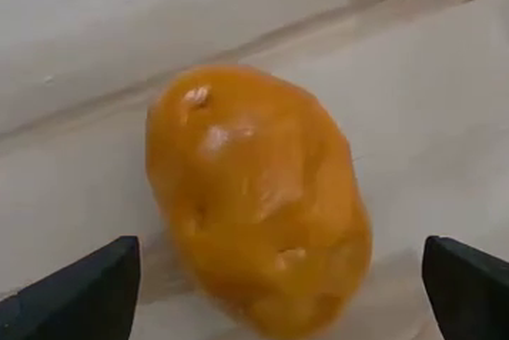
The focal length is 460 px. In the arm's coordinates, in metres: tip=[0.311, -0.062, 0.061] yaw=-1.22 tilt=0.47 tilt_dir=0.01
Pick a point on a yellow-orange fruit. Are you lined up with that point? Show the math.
Yellow-orange fruit: at (248, 162)
Spot straight below the gripper: (269, 250)
Offset right in the picture ≈ -0.005 m
Offset up in the picture ≈ 0.024 m
Picture right, in the arm's axes = (cos(yaw), sin(yaw)) = (cos(-1.22), sin(-1.22)) = (0.344, -0.939)
Picture up, in the arm's axes = (-sin(yaw), cos(yaw)) = (0.939, 0.344)
Move = offset right × picture right + offset up × picture up = -0.005 × (0.344, -0.939) + 0.024 × (0.939, 0.344) = (0.021, 0.013) m
New position = tip + move = (0.311, -0.062) + (0.021, 0.013) = (0.332, -0.049) m
Length of the move = √(0.021² + 0.013²) = 0.025 m
Lined up (within 0.02 m)? 0.025 ≥ 0.02, so no
